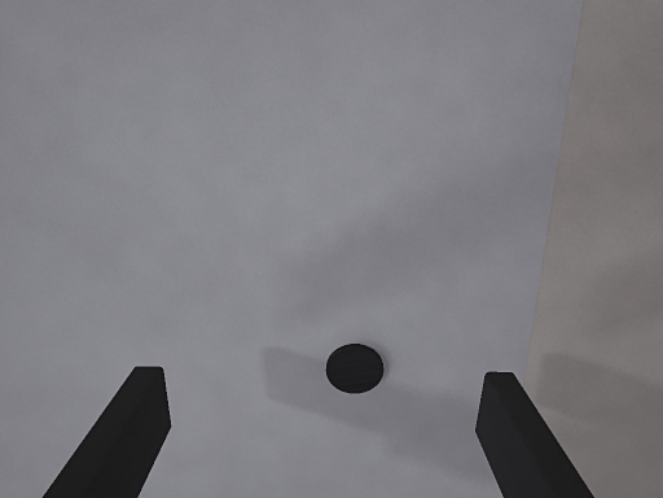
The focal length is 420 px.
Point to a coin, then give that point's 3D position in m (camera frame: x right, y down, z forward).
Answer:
[354,368], at (0.008, 0.040, 0.142)

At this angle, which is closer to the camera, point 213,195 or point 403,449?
point 213,195

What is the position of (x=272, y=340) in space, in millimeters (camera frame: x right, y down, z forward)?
(-20, 30, 141)

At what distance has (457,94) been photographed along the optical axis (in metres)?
0.111

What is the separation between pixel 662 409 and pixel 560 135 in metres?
0.108

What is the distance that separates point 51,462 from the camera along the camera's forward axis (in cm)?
16.4

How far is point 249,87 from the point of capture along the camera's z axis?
11.1 cm

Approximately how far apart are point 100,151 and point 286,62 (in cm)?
5.7

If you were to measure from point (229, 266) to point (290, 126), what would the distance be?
0.046 metres

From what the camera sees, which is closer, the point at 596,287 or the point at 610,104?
the point at 610,104

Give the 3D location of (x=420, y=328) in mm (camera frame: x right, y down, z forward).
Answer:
(29, 26, 138)

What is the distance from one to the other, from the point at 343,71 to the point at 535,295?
88mm

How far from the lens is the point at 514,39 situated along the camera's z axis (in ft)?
0.346

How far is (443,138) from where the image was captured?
0.115 meters

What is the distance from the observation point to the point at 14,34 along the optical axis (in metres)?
0.107

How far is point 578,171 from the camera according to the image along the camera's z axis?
118 millimetres

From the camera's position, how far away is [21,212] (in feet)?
0.411
